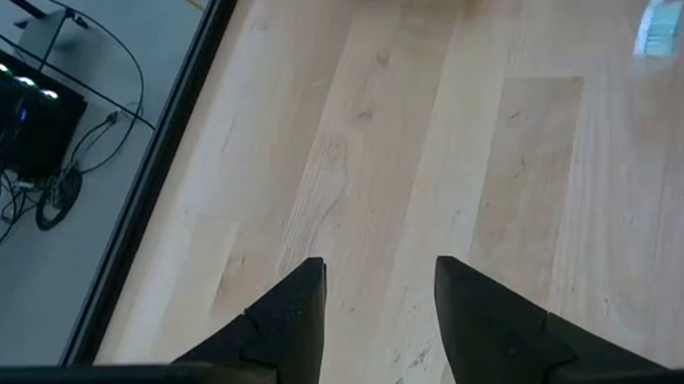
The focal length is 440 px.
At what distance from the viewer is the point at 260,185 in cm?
36.8

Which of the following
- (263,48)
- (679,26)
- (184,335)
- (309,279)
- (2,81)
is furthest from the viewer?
(2,81)

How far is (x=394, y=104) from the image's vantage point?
1.100ft

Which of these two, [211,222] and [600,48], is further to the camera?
[211,222]

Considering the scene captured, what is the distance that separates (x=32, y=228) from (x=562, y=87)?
2457 mm

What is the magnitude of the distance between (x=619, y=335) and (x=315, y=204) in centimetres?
20.6

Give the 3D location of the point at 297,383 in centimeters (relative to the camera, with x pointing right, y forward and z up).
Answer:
(-0.7, 7.1, -3.1)

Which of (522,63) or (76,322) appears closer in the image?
(522,63)

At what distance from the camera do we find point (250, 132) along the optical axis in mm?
396

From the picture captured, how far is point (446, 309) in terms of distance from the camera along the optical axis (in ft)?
0.315

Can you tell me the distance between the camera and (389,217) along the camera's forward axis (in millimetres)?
304

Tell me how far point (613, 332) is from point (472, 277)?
17.9 centimetres

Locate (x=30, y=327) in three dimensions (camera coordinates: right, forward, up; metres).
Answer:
(-1.328, 1.838, -0.578)

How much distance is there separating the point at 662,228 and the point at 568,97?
3.71 inches

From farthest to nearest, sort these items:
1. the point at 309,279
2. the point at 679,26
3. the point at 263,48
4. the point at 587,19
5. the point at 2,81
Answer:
the point at 2,81 > the point at 263,48 > the point at 587,19 > the point at 679,26 > the point at 309,279

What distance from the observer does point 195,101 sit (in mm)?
447

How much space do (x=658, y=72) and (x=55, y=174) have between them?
8.178ft

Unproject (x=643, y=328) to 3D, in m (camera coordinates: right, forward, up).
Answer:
(0.150, 0.218, -0.068)

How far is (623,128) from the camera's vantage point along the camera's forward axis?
0.837ft

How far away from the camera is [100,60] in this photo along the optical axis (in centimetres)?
233.1

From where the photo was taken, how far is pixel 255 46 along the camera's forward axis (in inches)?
17.08

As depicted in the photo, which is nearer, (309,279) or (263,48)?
(309,279)

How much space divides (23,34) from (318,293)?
131.50 inches
